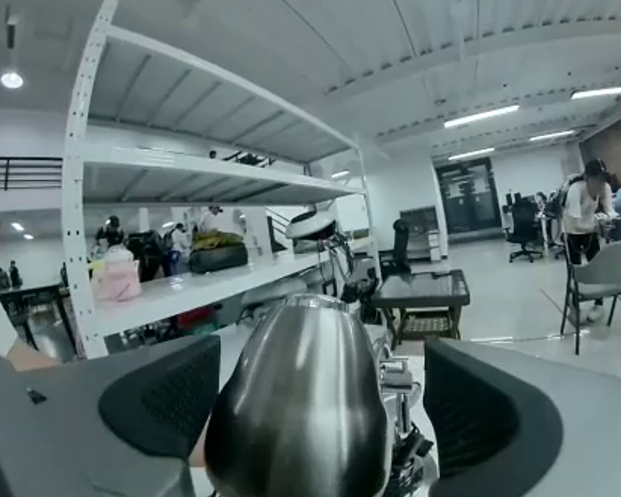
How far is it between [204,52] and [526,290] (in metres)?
4.39

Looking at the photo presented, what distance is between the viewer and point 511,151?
3684 millimetres

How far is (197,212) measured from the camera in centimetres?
501.3

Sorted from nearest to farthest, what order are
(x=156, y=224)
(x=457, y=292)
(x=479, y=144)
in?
(x=457, y=292), (x=479, y=144), (x=156, y=224)

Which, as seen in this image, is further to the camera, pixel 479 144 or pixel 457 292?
pixel 479 144

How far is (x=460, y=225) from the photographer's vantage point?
4.51m

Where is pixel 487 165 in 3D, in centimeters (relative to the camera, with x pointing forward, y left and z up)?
(401.5, -389.8, 176.2)

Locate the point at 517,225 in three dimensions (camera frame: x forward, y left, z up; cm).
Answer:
(342.8, -396.9, 34.9)

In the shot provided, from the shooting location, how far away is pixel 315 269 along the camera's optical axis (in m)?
1.60

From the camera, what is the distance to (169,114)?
0.94 metres

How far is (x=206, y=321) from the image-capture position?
1607 millimetres

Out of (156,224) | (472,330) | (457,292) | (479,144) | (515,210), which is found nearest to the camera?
(457,292)

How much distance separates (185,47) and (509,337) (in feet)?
12.39

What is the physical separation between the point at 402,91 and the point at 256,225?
3.35 m

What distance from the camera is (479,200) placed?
13.829 feet

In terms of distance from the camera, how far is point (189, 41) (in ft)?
4.43

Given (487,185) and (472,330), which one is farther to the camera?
(487,185)

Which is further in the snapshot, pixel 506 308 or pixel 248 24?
pixel 506 308

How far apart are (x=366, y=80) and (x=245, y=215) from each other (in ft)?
10.34

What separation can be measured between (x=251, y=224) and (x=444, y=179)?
4332 millimetres

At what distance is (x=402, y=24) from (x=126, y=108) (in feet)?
7.52

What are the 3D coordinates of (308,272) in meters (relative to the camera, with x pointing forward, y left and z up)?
(1.572, 0.011, -0.168)

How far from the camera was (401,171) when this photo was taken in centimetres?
448.9
